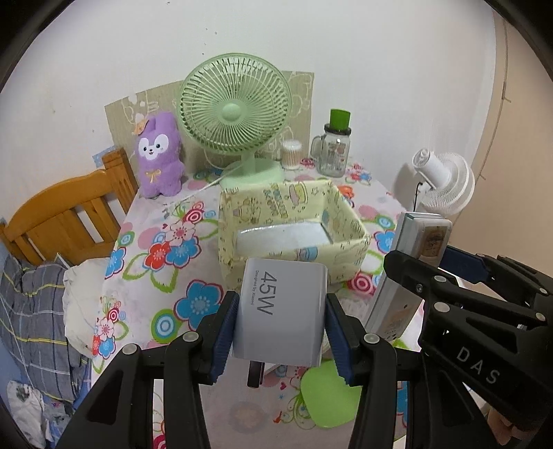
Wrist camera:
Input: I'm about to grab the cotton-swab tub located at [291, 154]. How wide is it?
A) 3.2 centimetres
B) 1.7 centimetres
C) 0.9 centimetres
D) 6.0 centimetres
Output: D) 6.0 centimetres
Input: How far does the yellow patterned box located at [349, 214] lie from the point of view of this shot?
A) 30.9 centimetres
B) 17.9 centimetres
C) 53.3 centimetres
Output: A) 30.9 centimetres
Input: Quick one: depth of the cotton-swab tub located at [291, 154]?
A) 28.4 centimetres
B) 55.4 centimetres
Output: B) 55.4 centimetres
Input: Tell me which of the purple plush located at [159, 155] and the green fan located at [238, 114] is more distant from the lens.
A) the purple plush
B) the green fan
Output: A) the purple plush
